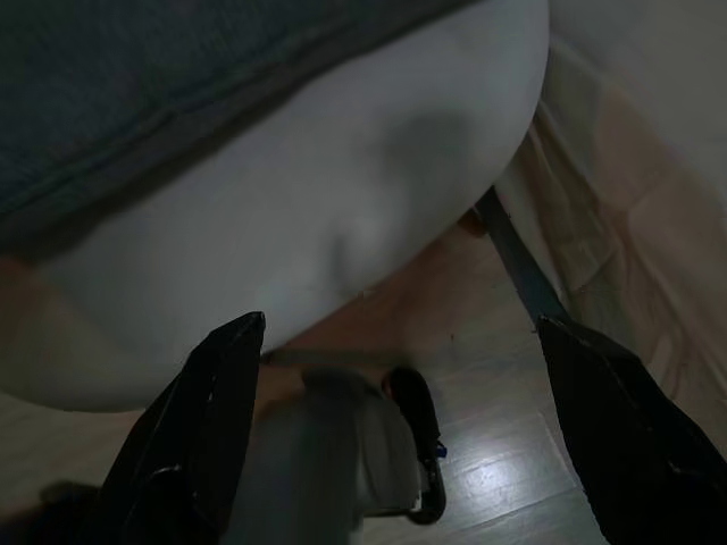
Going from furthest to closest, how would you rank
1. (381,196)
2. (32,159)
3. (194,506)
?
(381,196) → (32,159) → (194,506)

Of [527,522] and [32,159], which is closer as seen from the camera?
[32,159]

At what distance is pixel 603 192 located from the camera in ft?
0.742

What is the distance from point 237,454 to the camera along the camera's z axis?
89 millimetres

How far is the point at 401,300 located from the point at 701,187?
0.488 m

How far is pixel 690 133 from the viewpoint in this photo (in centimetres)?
17.9

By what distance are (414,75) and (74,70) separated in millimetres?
141

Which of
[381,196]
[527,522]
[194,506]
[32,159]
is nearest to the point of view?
[194,506]

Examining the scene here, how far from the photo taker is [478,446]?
62.0 cm

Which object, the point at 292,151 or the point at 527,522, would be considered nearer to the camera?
the point at 292,151

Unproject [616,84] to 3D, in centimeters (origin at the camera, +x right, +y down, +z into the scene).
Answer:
(11.1, -8.0, 20.1)

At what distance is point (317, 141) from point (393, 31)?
2.48 inches

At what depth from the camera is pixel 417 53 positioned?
0.722 ft

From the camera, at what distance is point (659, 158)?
0.189 meters

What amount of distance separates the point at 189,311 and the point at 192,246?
3.6 cm

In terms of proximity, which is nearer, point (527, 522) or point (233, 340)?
point (233, 340)

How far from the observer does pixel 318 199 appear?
0.769 ft

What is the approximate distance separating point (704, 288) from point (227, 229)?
0.716 ft

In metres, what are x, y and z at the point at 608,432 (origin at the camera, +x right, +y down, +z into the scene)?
(0.043, 0.029, 0.081)

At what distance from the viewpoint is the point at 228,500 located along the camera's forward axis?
3.21 inches

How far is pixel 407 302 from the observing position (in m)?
0.651

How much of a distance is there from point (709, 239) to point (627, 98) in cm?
6.8

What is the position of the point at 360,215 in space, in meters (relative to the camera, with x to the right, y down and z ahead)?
(-0.001, -0.026, 0.237)
